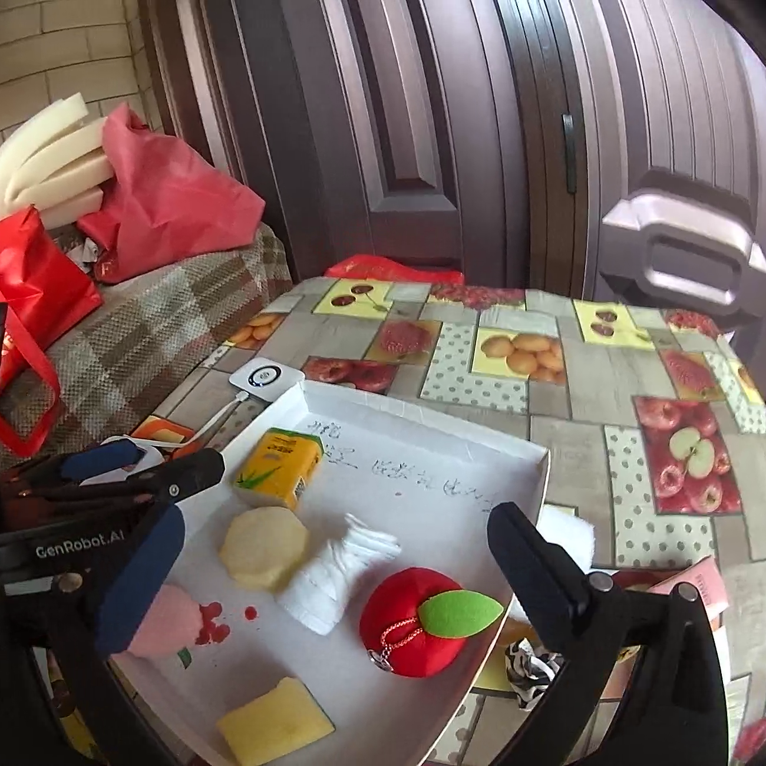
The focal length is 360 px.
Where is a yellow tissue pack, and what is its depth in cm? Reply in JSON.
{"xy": [281, 466], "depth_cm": 29.9}
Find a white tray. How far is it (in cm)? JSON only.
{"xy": [428, 416], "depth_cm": 31.0}
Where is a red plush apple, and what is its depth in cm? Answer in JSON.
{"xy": [413, 631], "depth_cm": 16.5}
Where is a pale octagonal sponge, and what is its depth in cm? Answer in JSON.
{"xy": [264, 548], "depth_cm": 24.4}
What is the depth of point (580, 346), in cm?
39.8
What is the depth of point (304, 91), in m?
0.64
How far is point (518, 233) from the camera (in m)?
0.63
